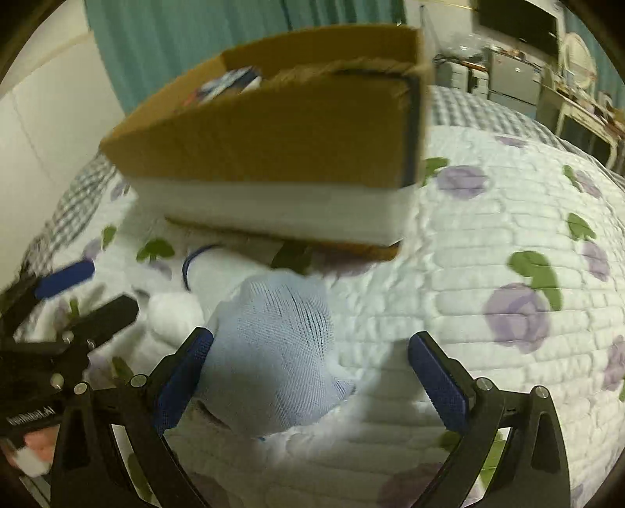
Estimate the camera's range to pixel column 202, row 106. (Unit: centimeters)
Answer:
7.0
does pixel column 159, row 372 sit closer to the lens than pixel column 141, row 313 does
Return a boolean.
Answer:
True
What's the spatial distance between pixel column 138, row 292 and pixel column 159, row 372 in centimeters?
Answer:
13.9
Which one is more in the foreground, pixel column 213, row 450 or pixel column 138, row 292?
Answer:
pixel column 213, row 450
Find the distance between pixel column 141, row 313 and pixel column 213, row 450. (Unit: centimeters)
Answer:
11.8
